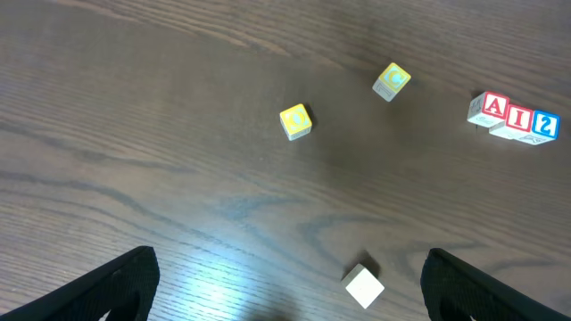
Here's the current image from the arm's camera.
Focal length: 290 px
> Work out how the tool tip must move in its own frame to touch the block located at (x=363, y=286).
8.1 centimetres right, 18.3 centimetres down, 14.6 centimetres forward
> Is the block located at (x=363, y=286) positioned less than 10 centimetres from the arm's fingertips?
nope
